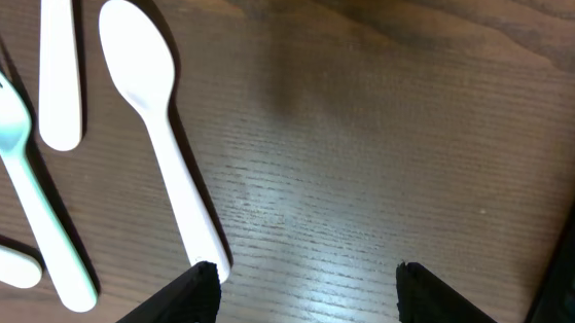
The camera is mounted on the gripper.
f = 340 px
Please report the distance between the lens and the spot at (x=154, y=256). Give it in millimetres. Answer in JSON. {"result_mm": 206}
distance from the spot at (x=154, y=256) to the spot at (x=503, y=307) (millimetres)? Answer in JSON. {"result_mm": 218}
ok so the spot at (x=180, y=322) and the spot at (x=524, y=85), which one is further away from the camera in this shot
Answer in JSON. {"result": "spot at (x=524, y=85)"}
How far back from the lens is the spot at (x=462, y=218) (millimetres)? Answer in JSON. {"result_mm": 188}
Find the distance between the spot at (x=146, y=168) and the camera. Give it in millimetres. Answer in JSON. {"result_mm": 192}
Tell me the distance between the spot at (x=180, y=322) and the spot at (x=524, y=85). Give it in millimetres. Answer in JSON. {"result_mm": 191}
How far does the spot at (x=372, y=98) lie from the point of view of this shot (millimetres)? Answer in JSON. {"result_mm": 175}
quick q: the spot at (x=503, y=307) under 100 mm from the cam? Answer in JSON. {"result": false}
